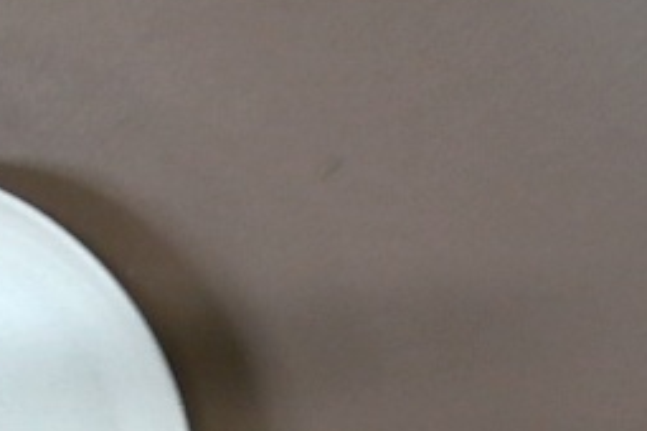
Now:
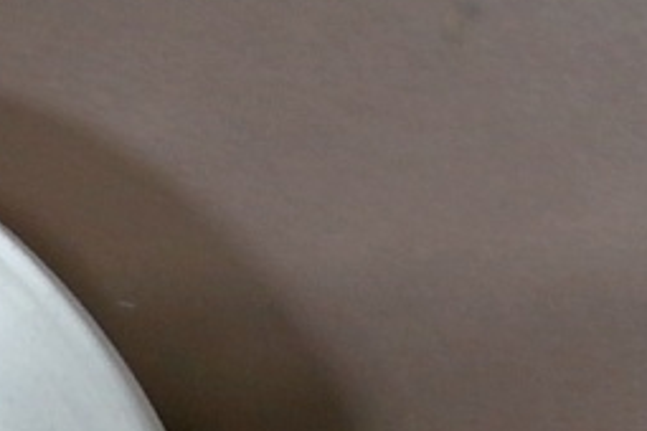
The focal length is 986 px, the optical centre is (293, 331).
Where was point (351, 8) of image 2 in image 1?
[280, 139]
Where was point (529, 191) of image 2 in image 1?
[351, 250]
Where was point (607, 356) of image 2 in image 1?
[376, 340]
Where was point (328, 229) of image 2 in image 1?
[249, 248]
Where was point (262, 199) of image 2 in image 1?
[218, 225]
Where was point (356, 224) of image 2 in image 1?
[263, 248]
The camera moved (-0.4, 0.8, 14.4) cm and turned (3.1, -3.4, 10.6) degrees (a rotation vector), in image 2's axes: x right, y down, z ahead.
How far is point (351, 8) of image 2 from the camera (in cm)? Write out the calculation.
In image 1: (280, 139)
Lens distortion: small
Corrected for the turn = (280, 139) rotated by (-3.1, 3.4, -10.6) degrees = (308, 194)
Shift in y = 194 - 8 = 186 px
Pixels from centre = 194 - 331 = -137 px
Depth = (focal length * move down - pixels from centre * move ahead) / shift = (986 * 0.8 - (-137) * 14.4) / 186 = (788.8 - (-1972.8)) / 186 = 2761.6 / 186 = 14.8 cm
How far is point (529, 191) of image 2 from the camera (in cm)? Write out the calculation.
In image 1: (351, 250)
Lens distortion: small
Corrected for the turn = (351, 250) rotated by (-3.1, 3.4, -10.6) degrees = (398, 288)
Shift in x = 398 - 529 = -131 px
Pixels from centre = 398 - 293 = 105 px
Depth = (focal length * move right - pixels from centre * move ahead) / shift = (986 * (-0.4) - 105 * 14.4) / (-131) = (-394.4 - 1512) / (-131) = -1906.4 / (-131) = 14.6 cm
